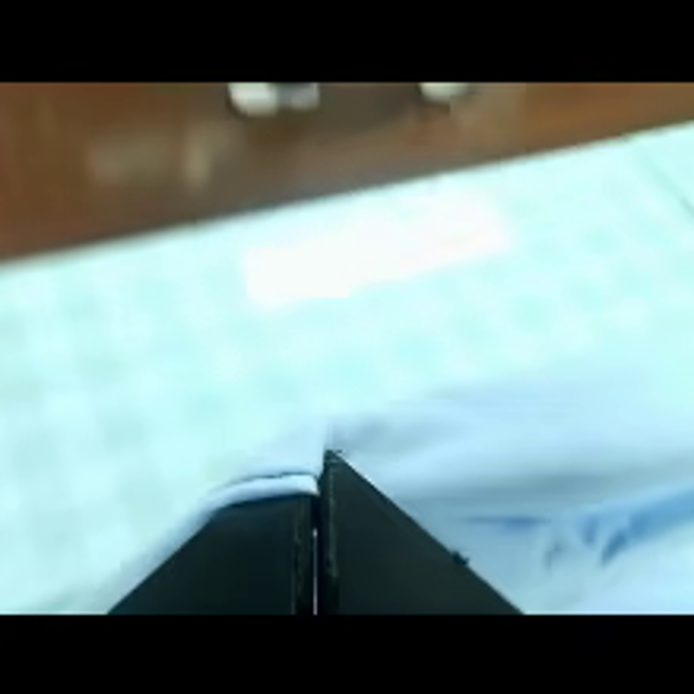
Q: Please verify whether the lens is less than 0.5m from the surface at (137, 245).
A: Nope
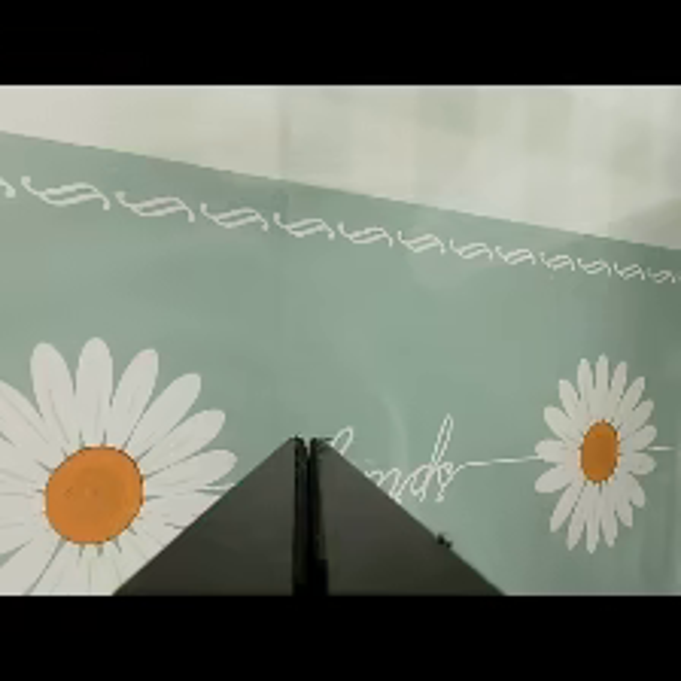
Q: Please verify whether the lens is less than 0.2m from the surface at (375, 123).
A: Nope
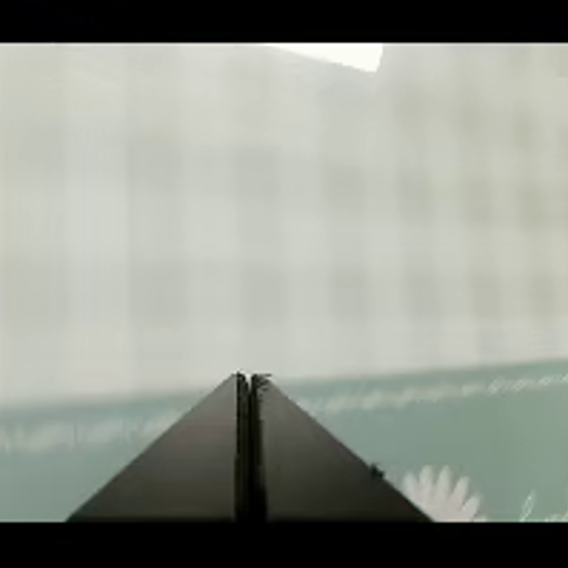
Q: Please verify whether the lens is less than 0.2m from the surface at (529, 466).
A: Nope
